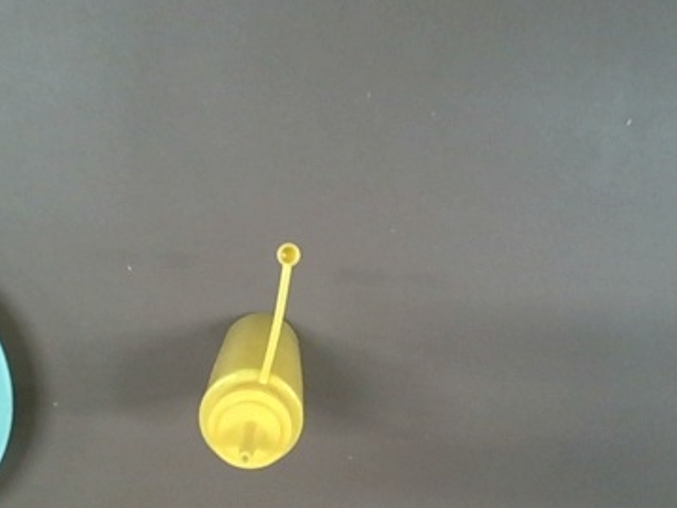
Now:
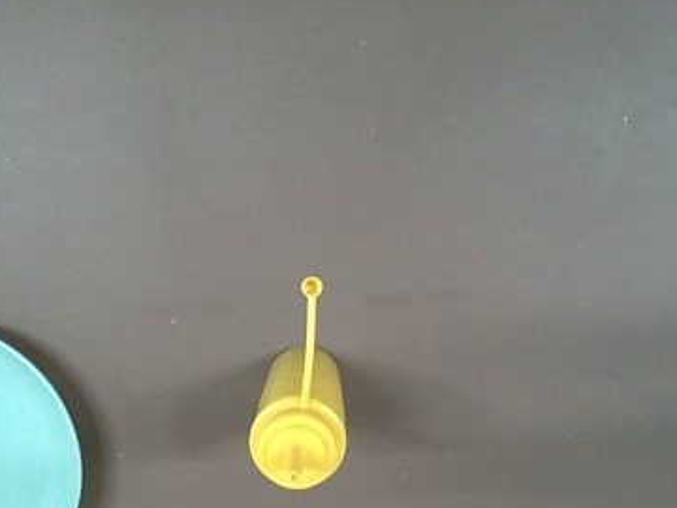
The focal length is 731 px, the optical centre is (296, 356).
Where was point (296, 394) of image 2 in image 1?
[256, 367]
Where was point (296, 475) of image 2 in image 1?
[247, 455]
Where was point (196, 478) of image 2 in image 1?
[134, 437]
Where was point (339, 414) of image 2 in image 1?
[298, 394]
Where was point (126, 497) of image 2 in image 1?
[57, 449]
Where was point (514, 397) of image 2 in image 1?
[474, 394]
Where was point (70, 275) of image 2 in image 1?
[22, 203]
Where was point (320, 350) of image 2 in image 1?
[286, 323]
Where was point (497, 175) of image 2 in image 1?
[491, 161]
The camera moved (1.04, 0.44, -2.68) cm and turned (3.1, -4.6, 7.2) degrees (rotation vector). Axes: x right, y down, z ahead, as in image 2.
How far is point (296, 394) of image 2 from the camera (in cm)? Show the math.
Match in image 1: (256, 367)
Lens distortion: small
Corrected for the turn = (256, 367) rotated by (-3.1, 4.6, -7.2) degrees = (319, 408)
Shift in x = 319 - 296 = 23 px
Pixels from centre = 319 - 296 = 23 px
Depth = (focal length * move right - pixels from centre * move ahead) / shift = (731 * 1.04 - 23 * (-2.68)) / 23 = (760.24 - (-61.64)) / 23 = 821.88 / 23 = 35.7 cm
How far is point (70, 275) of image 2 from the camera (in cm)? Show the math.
Match in image 1: (22, 203)
Lens distortion: small
Corrected for the turn = (22, 203) rotated by (-3.1, 4.6, -7.2) degrees = (75, 278)
Shift in x = 75 - 70 = 5 px, too small to triangulate
Depth: about 48.4 cm
